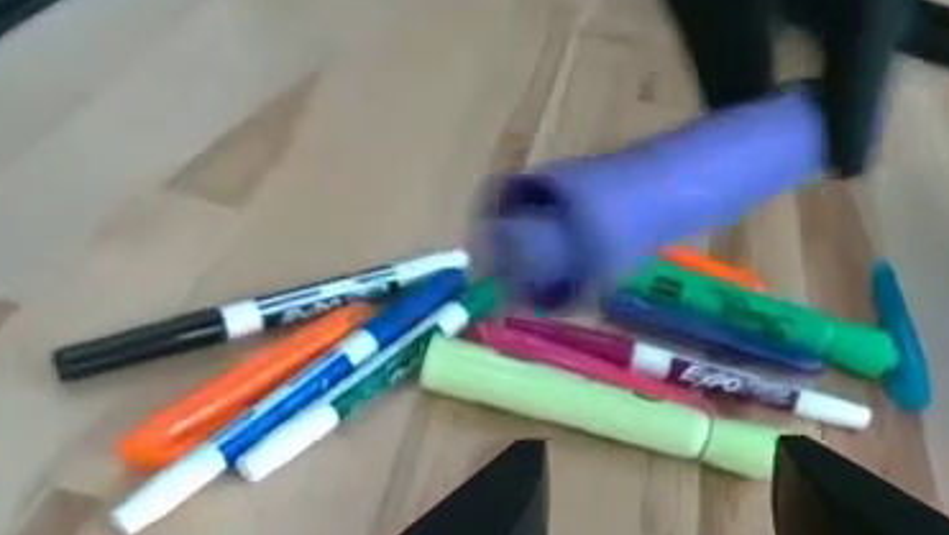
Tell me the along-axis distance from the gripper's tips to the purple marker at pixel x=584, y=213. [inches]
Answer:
0.3 inches
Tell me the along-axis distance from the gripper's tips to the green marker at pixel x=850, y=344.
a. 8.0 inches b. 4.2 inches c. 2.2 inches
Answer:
a
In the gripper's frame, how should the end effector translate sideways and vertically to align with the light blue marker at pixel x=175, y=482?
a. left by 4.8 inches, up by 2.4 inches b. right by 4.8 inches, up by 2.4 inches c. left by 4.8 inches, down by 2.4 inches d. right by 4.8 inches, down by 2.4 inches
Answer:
c
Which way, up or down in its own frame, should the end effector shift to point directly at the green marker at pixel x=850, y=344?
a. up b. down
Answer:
b
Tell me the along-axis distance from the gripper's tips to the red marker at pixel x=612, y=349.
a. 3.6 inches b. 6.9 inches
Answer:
b
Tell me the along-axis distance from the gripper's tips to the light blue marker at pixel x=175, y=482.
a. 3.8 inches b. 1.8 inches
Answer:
a
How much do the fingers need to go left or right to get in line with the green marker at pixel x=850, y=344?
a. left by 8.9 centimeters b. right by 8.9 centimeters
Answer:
b
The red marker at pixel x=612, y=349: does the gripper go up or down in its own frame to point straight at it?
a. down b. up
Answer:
a
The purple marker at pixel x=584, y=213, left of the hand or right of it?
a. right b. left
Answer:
b
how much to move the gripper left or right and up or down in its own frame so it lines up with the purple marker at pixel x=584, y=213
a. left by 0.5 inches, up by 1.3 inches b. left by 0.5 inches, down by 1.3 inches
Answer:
a
